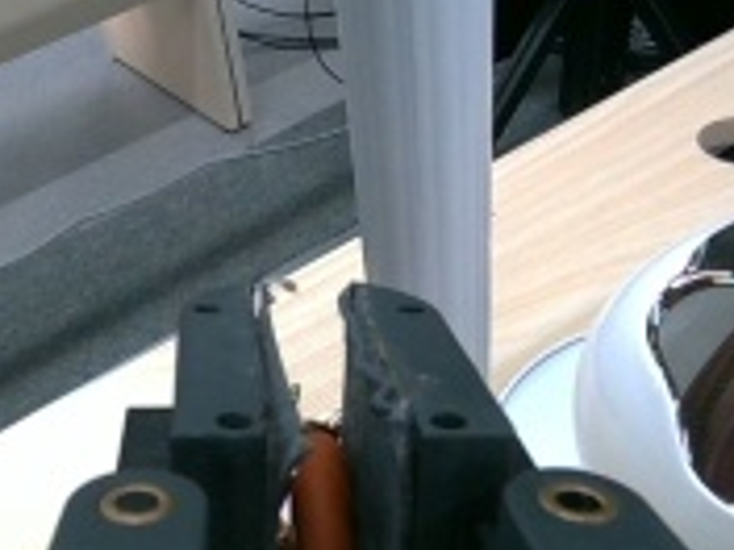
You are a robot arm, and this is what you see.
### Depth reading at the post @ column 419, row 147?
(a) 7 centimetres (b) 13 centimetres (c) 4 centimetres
b

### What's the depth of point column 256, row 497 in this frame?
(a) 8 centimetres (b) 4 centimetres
a

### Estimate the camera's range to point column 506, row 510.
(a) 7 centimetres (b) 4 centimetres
a

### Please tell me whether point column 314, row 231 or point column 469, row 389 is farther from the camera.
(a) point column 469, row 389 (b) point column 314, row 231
b

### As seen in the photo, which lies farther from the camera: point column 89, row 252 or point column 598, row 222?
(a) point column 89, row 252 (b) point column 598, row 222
a

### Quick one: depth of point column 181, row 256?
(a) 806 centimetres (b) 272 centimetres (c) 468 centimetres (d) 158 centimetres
d

